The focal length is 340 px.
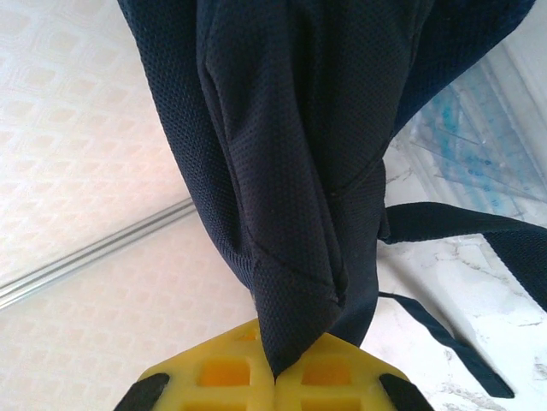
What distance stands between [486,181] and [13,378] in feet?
2.76

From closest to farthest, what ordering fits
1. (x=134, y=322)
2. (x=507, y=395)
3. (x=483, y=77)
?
(x=483, y=77) < (x=507, y=395) < (x=134, y=322)

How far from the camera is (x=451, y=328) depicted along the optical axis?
0.937 ft

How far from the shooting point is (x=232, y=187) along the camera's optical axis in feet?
0.25

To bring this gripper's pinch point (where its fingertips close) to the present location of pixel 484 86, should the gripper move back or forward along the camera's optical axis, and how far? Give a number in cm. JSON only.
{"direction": "forward", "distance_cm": 8.5}

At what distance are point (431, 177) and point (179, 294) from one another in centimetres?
66.6

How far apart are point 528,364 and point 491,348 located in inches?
1.01

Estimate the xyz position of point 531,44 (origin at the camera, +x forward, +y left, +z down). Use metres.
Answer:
(0.154, -0.118, -0.075)

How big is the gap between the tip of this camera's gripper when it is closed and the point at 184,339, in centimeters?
71.8

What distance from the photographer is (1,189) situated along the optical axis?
0.44 m

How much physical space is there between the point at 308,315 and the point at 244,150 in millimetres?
33

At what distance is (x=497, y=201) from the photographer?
0.660 feet

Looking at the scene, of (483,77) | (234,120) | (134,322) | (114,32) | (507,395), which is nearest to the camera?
(234,120)

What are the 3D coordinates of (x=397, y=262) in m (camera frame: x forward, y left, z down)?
(0.307, -0.113, 0.049)

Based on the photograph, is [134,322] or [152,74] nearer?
[152,74]

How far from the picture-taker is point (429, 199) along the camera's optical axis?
0.798 feet

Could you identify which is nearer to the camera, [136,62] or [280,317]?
[280,317]

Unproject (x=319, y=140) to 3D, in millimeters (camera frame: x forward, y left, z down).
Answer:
(68, -9, -13)

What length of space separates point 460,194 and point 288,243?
0.652ft

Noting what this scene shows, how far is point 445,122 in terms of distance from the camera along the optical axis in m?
0.20

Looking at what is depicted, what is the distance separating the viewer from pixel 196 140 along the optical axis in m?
0.07

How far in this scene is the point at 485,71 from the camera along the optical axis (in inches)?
6.85

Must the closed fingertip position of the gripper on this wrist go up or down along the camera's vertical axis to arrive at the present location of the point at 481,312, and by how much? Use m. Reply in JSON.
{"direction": "down", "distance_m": 0.042}

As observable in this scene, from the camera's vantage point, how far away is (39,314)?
27.39 inches

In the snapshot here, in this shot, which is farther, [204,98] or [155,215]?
[155,215]

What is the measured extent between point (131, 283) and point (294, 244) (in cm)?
78.7

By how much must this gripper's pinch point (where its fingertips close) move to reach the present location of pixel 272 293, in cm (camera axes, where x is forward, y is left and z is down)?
(-2.9, 0.1, -1.9)
